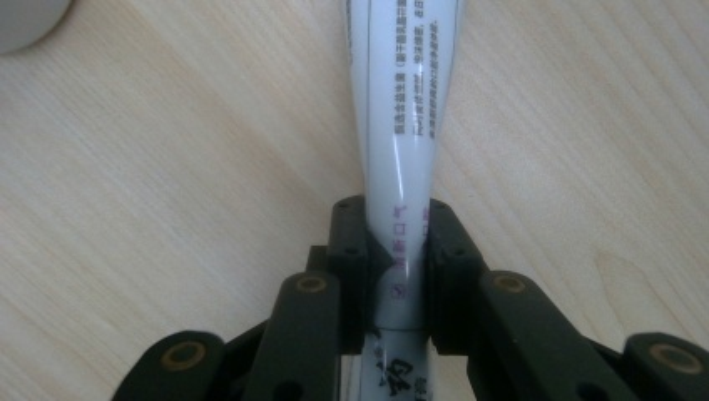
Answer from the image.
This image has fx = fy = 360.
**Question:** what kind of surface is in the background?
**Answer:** a light wood-grain tabletop

**Question:** Could you tell me how far apart the point at column 303, row 197 and the white printed plastic tube at column 402, row 109 really are in centimeters?
**Answer:** 6.8 cm.

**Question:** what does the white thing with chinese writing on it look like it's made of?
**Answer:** shiny, flexible plastic

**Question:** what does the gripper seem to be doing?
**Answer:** it seems to be gripping a white printed tube between its two black jaws.

